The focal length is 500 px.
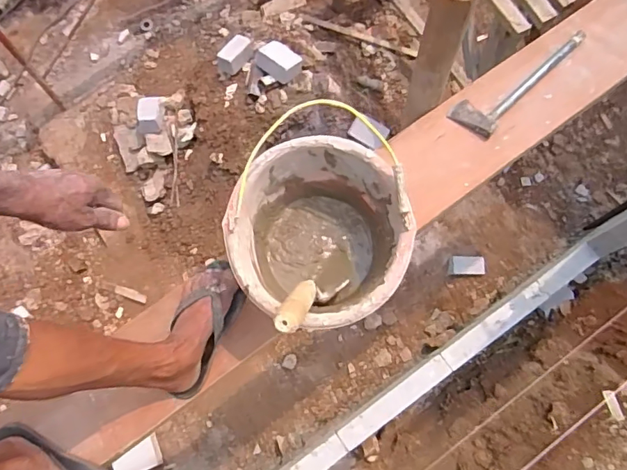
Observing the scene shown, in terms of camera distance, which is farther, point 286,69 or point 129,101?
point 129,101

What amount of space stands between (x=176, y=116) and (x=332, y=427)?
171.5cm

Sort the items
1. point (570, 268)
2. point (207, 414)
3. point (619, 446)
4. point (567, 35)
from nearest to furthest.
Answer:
point (567, 35), point (619, 446), point (570, 268), point (207, 414)

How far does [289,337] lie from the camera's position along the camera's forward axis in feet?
8.078

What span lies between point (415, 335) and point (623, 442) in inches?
36.43

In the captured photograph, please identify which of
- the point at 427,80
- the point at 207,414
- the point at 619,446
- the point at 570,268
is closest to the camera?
the point at 427,80

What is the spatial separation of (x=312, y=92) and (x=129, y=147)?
100.7 centimetres

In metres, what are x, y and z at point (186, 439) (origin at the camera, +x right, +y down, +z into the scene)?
(-0.613, 0.992, 2.409)

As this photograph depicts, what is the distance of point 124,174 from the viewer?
2.637 metres

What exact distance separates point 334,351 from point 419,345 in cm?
42.0

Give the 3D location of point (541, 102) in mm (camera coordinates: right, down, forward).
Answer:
(451, -262, 983)

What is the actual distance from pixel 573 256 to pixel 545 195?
1.858 ft

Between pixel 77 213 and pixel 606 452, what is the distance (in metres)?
2.146

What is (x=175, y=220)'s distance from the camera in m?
2.536

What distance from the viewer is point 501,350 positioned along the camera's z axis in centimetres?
243.8

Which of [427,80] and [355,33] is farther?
[355,33]

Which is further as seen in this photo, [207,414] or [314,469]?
[207,414]

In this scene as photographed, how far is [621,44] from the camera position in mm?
1012

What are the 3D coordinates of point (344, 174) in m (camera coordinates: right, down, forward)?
(0.052, -0.100, 0.817)

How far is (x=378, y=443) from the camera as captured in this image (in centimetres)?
233.6

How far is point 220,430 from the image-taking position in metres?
2.427

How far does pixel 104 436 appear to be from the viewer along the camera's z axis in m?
0.813

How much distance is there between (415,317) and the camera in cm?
248.8
